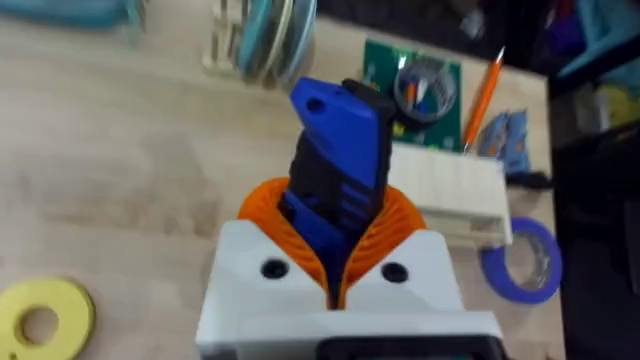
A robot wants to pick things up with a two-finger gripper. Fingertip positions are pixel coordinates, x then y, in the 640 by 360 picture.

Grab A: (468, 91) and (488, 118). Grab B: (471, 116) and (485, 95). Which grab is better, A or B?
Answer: A

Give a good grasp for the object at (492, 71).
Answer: [[465, 95], [494, 110]]

